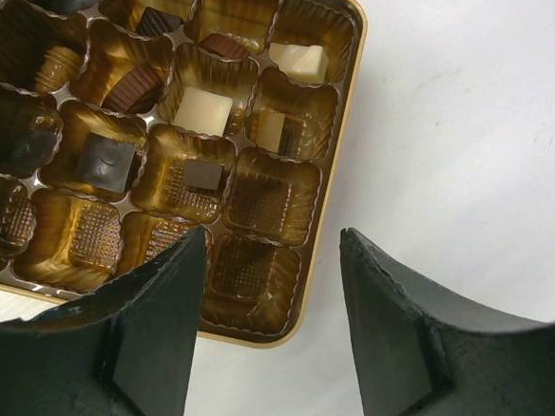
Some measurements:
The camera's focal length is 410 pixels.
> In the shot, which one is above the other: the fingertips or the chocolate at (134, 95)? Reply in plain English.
In the shot, the chocolate at (134, 95) is above the fingertips.
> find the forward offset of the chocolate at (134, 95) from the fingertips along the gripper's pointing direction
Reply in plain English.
That'd be 9.5 cm.
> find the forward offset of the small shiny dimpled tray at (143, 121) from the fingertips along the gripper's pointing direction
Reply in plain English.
That'd be 6.6 cm.
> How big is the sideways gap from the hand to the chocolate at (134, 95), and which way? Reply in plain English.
Maybe 7.4 cm to the left.
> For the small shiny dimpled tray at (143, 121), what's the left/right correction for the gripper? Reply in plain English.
Estimate: 6.1 cm to the left.
